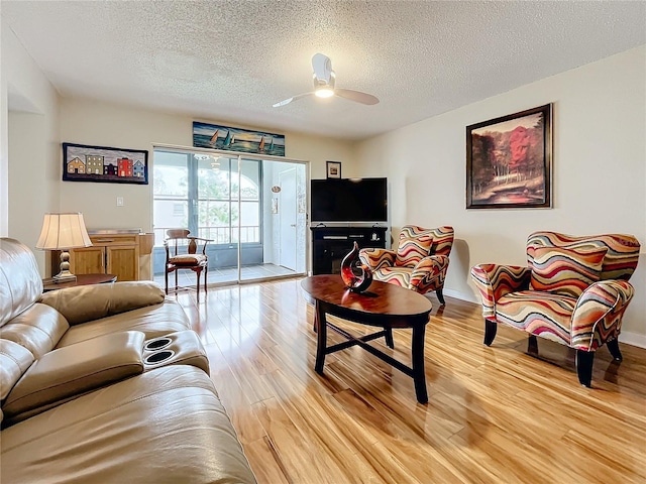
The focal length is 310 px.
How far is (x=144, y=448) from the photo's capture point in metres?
0.78

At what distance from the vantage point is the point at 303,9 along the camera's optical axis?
2.11 metres

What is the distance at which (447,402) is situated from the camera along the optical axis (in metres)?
1.79

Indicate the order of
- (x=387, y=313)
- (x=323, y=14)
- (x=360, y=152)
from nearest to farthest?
(x=387, y=313) < (x=323, y=14) < (x=360, y=152)

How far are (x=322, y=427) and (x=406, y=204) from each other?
3865mm

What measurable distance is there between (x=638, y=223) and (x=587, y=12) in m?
1.69

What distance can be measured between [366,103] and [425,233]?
187 centimetres

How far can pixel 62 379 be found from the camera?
104 cm

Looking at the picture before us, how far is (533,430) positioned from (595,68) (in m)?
3.14

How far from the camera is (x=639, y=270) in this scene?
2.60 meters

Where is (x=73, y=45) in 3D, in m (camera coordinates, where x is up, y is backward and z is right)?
(1.63, -2.59, -2.08)

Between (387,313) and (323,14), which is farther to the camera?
(323,14)

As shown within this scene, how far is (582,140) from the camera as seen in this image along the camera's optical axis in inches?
115

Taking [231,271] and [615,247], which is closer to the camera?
[615,247]

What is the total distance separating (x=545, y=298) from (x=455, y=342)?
761 mm

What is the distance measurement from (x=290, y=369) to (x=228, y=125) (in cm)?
387

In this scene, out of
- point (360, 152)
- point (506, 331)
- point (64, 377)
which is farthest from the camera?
point (360, 152)

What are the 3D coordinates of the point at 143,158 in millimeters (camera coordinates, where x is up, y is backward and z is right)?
(1118, -4184, -2406)

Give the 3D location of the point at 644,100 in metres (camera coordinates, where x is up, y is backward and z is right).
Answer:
(1.16, -2.55, 2.63)

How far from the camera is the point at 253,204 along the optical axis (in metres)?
6.80

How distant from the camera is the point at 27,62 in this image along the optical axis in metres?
2.68

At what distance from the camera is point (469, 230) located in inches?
156
